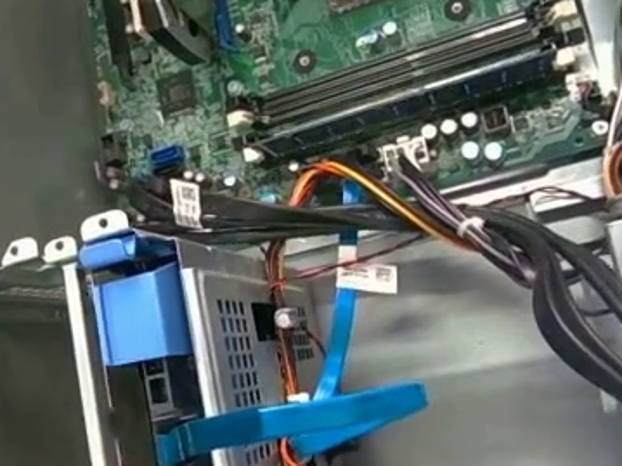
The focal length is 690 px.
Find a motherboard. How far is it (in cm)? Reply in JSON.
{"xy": [368, 9], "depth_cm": 33.6}
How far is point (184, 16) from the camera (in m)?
0.323
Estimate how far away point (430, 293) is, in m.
0.334
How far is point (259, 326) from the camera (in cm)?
26.8
